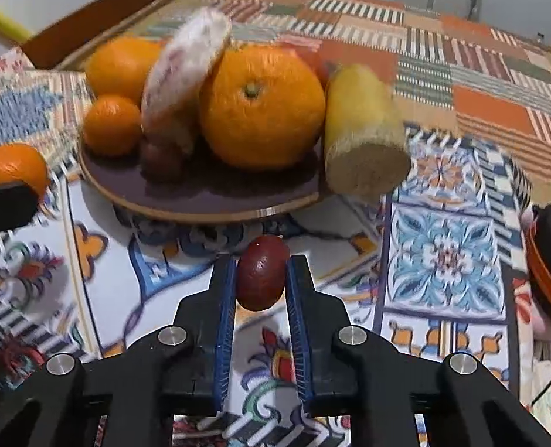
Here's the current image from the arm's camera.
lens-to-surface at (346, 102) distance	16.0 centimetres
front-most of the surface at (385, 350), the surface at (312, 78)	the surface at (385, 350)
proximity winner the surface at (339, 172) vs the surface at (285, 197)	the surface at (339, 172)
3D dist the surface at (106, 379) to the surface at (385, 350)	6.2 centimetres
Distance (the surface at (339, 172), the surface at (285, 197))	3.8 centimetres
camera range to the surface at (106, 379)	6.8 centimetres
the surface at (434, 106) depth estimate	59.8 centimetres
